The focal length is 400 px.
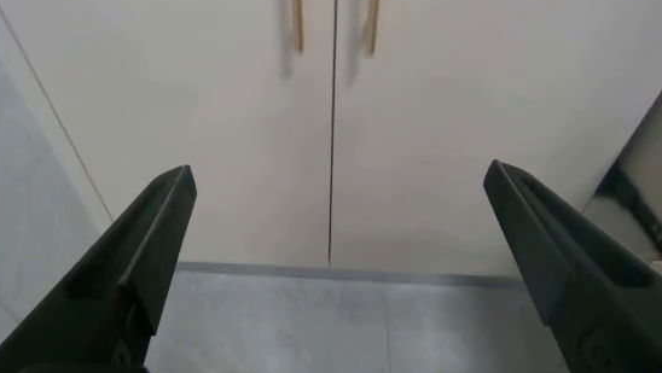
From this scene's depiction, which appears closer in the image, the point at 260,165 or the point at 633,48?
the point at 633,48

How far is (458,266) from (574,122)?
0.318m

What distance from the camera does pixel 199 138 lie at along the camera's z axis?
0.545 m

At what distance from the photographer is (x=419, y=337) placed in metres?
0.758

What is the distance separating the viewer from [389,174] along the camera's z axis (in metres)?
0.578

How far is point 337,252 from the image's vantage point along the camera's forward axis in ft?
2.315

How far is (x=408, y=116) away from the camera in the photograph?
513mm

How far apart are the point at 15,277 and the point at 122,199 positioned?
18.6 cm

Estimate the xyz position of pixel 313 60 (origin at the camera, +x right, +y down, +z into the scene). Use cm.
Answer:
(-2.3, -14.9, 46.5)

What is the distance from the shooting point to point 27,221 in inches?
20.71

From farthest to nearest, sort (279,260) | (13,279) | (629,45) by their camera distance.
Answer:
(279,260) > (13,279) > (629,45)

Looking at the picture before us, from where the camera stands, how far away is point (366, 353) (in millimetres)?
732

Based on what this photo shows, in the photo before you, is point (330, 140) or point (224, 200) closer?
point (330, 140)

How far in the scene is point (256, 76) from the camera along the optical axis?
48.0 centimetres

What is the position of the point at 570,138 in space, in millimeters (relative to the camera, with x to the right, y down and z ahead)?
(315, -63, 523)

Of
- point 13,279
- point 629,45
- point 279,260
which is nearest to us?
point 629,45

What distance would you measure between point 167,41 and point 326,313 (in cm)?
57.9

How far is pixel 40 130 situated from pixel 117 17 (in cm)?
23.7

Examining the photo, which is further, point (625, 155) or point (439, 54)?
point (625, 155)

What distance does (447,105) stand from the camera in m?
0.499

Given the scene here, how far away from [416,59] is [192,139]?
0.320 metres

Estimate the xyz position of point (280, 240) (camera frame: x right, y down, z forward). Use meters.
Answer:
(-0.093, 0.099, 0.688)

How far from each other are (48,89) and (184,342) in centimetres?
50.3
